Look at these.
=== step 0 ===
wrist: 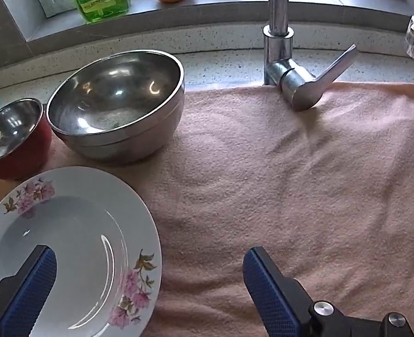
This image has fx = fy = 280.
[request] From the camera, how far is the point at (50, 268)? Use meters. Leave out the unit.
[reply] 0.096
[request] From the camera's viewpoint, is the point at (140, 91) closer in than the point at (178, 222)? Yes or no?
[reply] no
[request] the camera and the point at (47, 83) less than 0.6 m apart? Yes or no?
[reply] yes
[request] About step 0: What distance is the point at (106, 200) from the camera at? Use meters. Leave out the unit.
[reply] 0.239
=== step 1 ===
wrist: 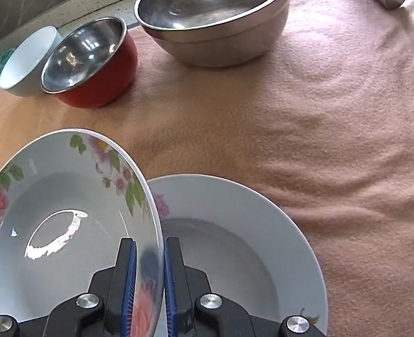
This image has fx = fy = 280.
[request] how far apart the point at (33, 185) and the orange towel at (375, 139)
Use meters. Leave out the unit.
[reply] 0.258
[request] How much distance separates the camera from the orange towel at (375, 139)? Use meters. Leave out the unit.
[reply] 0.194
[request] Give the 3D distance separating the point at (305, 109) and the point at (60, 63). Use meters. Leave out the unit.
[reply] 0.267
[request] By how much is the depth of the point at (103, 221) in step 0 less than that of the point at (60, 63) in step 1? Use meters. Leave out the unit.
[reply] 0.046
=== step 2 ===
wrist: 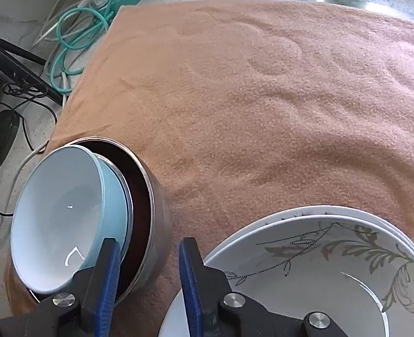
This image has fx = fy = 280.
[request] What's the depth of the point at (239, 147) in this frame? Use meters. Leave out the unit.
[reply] 0.240
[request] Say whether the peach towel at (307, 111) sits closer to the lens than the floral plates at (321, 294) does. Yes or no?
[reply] no
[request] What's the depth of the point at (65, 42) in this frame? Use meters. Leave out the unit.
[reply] 0.425
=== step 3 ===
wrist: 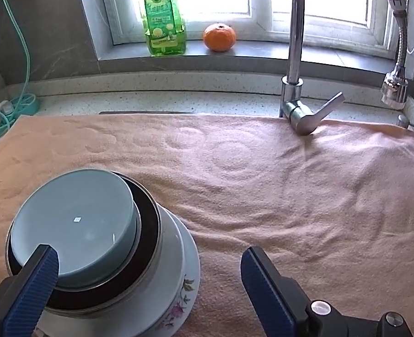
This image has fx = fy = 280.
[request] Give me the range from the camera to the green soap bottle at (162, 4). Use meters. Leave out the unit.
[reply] 0.519
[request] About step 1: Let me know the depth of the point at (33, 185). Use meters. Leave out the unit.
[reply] 0.168
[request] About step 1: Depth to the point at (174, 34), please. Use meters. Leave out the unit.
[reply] 0.197
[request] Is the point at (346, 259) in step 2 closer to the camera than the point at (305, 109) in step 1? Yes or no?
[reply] yes
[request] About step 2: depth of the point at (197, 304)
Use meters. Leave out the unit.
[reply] 0.080
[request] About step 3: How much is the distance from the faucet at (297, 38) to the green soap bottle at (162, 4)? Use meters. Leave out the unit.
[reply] 0.295
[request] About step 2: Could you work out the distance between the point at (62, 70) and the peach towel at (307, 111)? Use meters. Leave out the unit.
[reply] 0.420
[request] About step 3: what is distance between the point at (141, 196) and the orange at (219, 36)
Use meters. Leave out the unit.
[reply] 0.472
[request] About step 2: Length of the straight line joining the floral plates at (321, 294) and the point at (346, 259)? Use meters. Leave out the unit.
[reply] 0.029
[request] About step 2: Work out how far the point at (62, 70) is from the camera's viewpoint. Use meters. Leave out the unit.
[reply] 0.438
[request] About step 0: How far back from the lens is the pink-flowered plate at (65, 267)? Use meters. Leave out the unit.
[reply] 0.218
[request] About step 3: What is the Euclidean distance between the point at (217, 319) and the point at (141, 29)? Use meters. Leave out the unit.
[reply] 0.697
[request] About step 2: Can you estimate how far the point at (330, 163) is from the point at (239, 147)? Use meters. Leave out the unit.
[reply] 0.079
